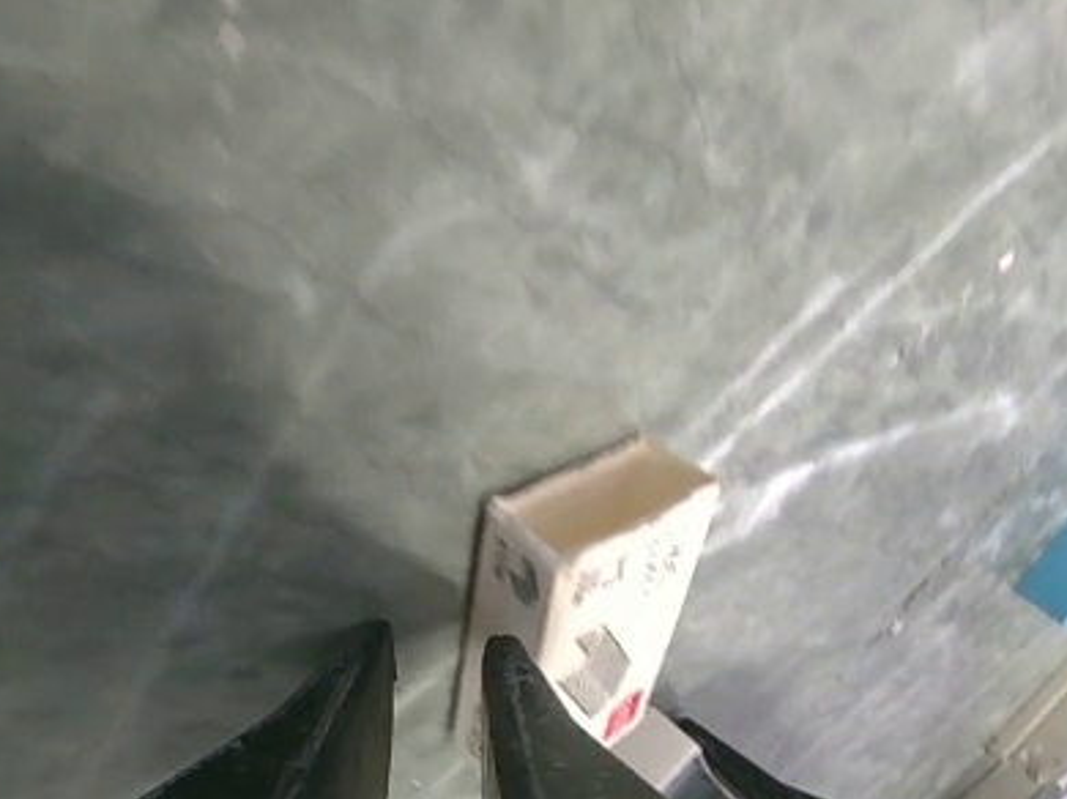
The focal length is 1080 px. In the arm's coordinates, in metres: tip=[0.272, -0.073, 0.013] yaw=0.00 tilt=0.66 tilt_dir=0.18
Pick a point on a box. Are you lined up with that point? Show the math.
Box: pixel (586, 556)
Where the gripper would land if lowered vertically: (409, 622)
Error right in the picture: about 0.017 m
Error up in the picture: about 0.017 m
Picture right, in the arm's axes = (cos(yaw), sin(yaw)) = (cos(0.00), sin(0.00)) = (1.000, 0.000)
Picture up, in the arm's axes = (-sin(yaw), cos(yaw)) = (0.000, 1.000)
Move = error right * picture right + error up * picture up = 0.017 * (1.000, 0.000) + 0.017 * (0.000, 1.000) = (0.017, 0.017) m
New position = tip + move = (0.272, -0.073) + (0.017, 0.017) = (0.289, -0.056) m
Length of the move = sqrt(0.017^2 + 0.017^2) = 0.024 m
Lined up (within 0.02 m)? 0.024 >= 0.02, so no
